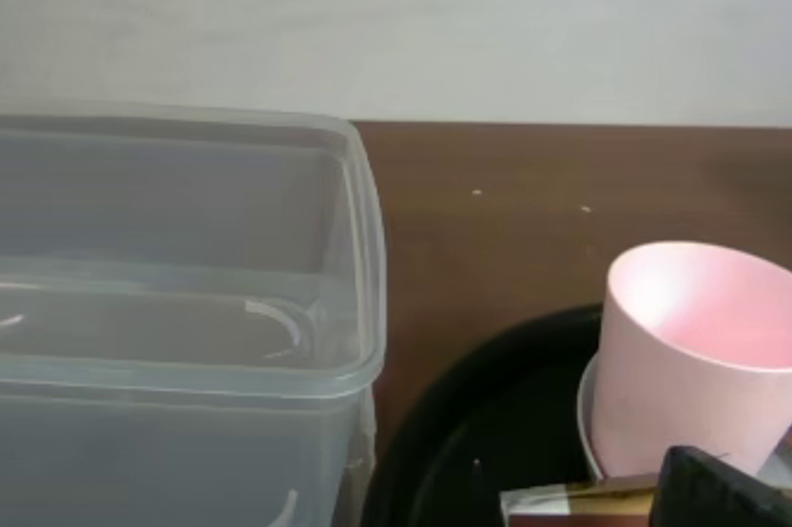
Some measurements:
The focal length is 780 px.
<question>how far till the fingertips are even with the black tray seen at (x=485, y=442)
Measure in millimetres. No need to be exact.</question>
<answer>183 mm</answer>
<question>I'm aiming for the pink cup seen at (x=719, y=332): left or right from here?</question>
<answer>Right</answer>
<question>The pink cup seen at (x=719, y=332) — how far ahead of the fingertips along the approach axis? Measure in millimetres. No need to be exact.</question>
<answer>185 mm</answer>
<question>Horizontal alignment with the black tray seen at (x=485, y=442) requires moving which way, left or right?</question>
<answer>Right</answer>
